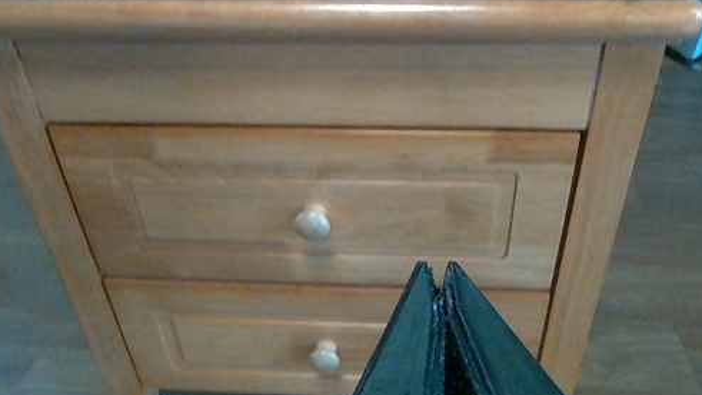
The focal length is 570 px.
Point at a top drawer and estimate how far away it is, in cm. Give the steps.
Location: (342, 85)
Endpoints: (30, 81), (592, 87)
Apparent size = sqrt((592 - 30)^2 + (87 - 81)^2) = 562 px
True size ≈ 36.6 cm
Depth = focal length * true size / apparent size = 570 * 36.6 / 562 = 37.1 cm
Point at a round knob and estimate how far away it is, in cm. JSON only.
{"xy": [313, 223], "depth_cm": 40.2}
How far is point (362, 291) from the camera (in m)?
0.464
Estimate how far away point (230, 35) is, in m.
0.340
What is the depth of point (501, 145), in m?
0.381
